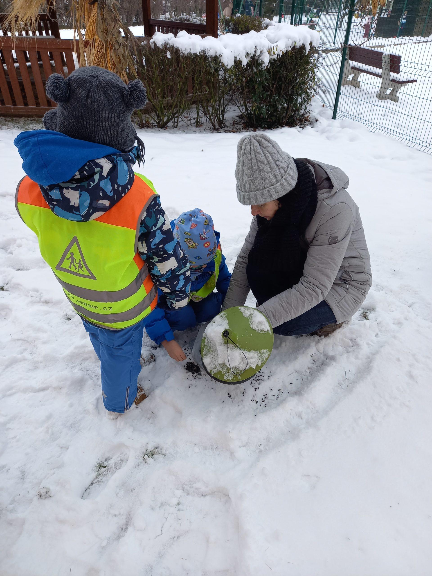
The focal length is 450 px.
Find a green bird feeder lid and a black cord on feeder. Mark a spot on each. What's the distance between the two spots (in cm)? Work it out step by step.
Green bird feeder lid: at (236, 344), depth ≈ 150.6 cm
Black cord on feeder: at (228, 338), depth ≈ 151.0 cm
Difference in the image plane ≈ 3.4 cm
Depth difference = 151.0 - 150.6 = 0.4 cm
Distance = √(difference in the image plane² + depth difference²) = √(3.4² + 0.4²) = 3.4 cm
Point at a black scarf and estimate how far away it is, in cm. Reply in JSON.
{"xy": [282, 239], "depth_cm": 160.2}
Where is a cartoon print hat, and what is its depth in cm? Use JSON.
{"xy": [196, 236], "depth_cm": 162.5}
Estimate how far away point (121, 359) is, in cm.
146.2
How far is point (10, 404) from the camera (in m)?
1.658
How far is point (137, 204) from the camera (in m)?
1.215
